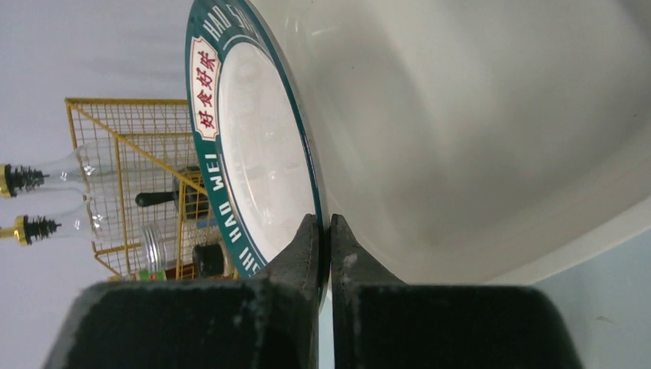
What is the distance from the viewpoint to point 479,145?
9.02 inches

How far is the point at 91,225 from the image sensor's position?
0.413m

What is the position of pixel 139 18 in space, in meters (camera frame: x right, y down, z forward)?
(-0.241, -0.213, 0.416)

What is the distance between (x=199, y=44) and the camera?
8.24 inches

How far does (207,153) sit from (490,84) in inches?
8.17

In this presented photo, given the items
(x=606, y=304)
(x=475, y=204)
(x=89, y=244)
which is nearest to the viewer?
(x=606, y=304)

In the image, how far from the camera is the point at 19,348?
50.9cm

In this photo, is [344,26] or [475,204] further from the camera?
[344,26]

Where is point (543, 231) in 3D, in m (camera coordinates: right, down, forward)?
(0.134, 0.028, 0.203)

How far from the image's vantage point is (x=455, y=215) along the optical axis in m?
0.251

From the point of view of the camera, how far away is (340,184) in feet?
1.116

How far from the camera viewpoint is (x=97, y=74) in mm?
466

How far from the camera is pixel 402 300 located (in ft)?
0.110

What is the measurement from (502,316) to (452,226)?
0.775ft

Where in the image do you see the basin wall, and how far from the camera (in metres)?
[476, 115], 0.227 metres

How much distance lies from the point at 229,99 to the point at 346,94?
14.8 cm

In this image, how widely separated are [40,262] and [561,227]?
0.748m

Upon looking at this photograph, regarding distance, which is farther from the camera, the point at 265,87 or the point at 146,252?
the point at 146,252
